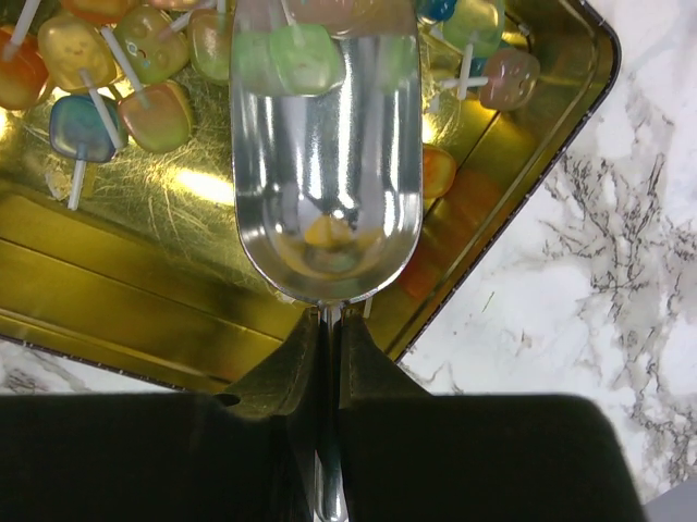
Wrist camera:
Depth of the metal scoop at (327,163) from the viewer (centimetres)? 12.6 cm
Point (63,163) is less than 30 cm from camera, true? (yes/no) yes
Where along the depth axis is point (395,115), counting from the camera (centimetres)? 12.5 cm
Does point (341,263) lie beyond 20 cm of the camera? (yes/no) no
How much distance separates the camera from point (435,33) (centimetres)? 14.7 cm
